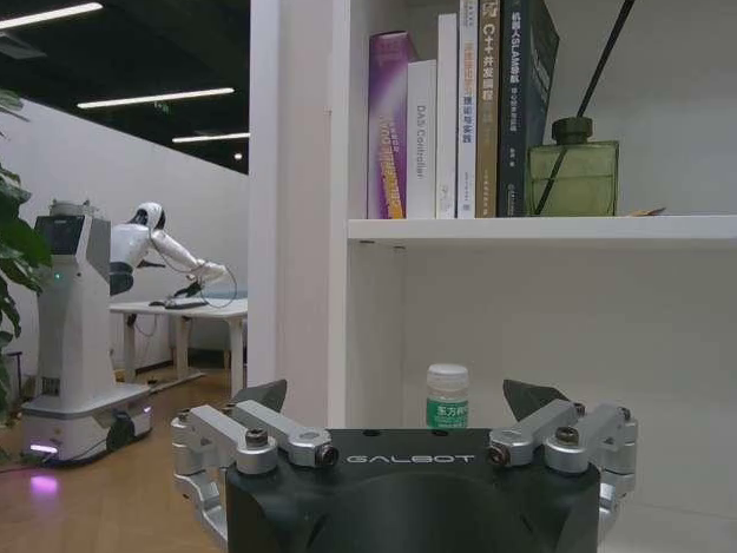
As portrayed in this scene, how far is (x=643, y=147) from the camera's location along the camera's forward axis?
568 mm

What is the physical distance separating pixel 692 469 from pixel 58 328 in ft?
8.51

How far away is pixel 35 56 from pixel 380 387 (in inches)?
274.75

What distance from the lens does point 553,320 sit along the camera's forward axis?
0.60 m

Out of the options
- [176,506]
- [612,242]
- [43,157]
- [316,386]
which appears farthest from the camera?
[43,157]

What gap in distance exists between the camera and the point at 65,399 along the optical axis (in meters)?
2.27

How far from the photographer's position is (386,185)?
1.591 ft

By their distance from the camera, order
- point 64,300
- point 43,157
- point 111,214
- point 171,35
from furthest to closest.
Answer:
point 171,35
point 111,214
point 43,157
point 64,300

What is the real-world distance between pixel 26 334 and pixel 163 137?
3992mm

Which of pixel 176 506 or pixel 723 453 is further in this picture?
pixel 176 506

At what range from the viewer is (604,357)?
23.06 inches

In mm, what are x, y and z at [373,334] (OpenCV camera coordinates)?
(5, 65, 521)

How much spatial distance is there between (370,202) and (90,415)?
239.2cm

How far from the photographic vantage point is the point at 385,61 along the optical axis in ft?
1.58

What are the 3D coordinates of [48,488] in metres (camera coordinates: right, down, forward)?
(-1.434, 0.953, 2.051)

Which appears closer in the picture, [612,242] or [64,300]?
[612,242]

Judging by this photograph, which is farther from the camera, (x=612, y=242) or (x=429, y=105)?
(x=429, y=105)

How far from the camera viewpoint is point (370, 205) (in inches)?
19.31

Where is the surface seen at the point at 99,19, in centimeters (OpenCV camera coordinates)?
(-287.3, -275.0, 493.4)

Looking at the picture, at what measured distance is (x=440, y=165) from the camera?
461 millimetres

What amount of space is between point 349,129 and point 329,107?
0.29m

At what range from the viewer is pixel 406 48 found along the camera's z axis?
1.561 ft

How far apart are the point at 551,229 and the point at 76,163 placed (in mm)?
4162
